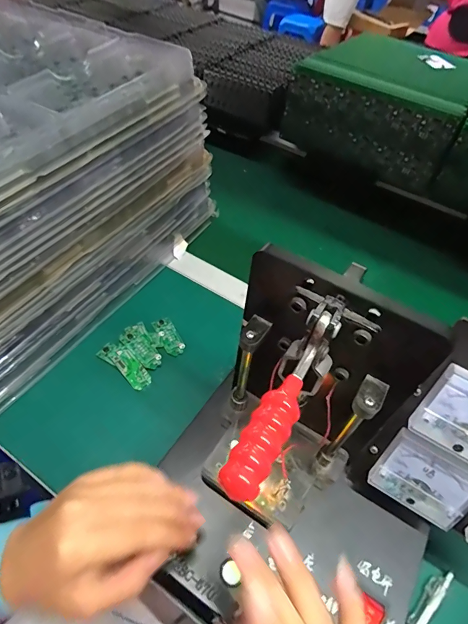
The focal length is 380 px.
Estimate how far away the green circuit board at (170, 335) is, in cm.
48.0
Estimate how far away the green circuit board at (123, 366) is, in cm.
44.9
